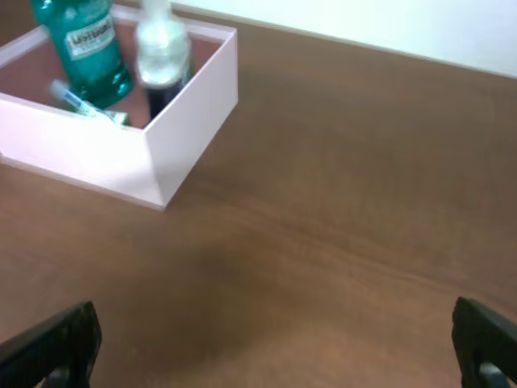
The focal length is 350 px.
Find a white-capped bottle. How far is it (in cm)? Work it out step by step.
Location: (164, 58)
Edges: (137, 59), (190, 56)
Apparent span = √((190 - 137)² + (59 - 56)²) = 53 px
True span ≈ 4.6 cm
Depth = focal length × true span / apparent span = 350 × 4.6 / 53 = 30.4 cm
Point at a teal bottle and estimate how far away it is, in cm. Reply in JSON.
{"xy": [74, 19], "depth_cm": 34.7}
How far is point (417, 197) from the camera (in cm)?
35.5
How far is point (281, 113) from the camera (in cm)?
44.4
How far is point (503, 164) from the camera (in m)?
0.396
